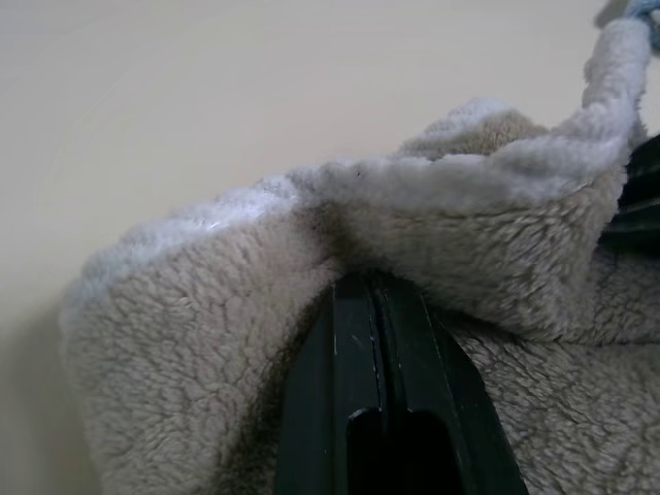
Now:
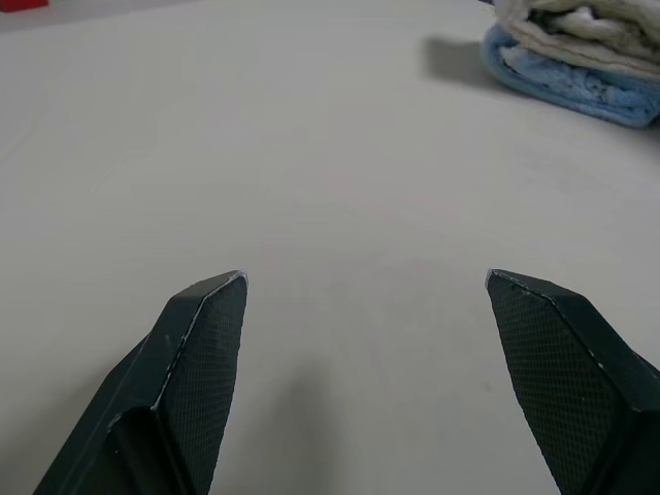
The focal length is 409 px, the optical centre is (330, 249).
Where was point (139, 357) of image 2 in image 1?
on the gripper
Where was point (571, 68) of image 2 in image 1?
out of view
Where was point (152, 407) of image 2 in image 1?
on the gripper
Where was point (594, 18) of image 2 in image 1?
out of view
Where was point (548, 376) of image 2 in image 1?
on the gripper
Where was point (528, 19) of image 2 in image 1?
out of view
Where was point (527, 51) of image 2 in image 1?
out of view
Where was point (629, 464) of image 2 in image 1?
on the gripper
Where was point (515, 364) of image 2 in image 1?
on the gripper
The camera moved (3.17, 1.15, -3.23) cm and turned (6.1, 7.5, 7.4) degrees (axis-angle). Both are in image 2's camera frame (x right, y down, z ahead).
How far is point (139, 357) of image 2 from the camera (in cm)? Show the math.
Same point in image 1: it moves with the camera, so can't triangulate
Depth: about 6.4 cm
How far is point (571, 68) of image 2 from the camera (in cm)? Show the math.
Same point in image 1: out of view, so can't triangulate
Depth: about 33.1 cm
